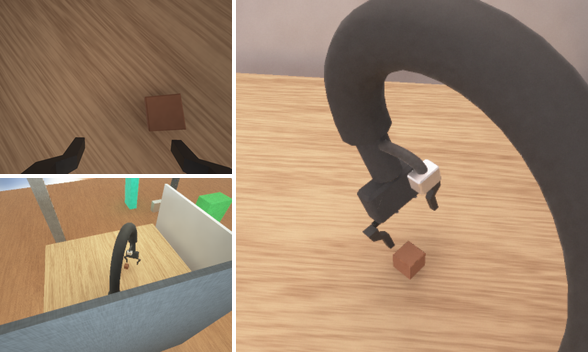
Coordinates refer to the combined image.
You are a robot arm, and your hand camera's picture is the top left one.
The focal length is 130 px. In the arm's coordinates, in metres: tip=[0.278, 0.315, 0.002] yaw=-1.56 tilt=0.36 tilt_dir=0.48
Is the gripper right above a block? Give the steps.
Block: at (164, 112)
Going straight down, the gripper lands at: (130, 135)
Gap right in the picture ≈ 0.033 m
Gap up in the picture ≈ 0.029 m
Picture right, in the arm's axes = (cos(yaw), sin(yaw)) = (cos(-1.56), sin(-1.56)) = (0.011, -1.000)
Picture up, in the arm's axes = (-sin(yaw), cos(yaw)) = (1.000, 0.011)
Move = gap right * picture right + gap up * picture up = 0.033 * (0.011, -1.000) + 0.029 * (1.000, 0.011) = (0.029, -0.033) m
Goal = tip + move = (0.278, 0.315) + (0.029, -0.033) = (0.307, 0.282) m
Distance to move = sqrt(0.029^2 + (-0.033)^2) = 0.044 m
Lined up (within 0.02 m)? 0.044 >= 0.02, so no
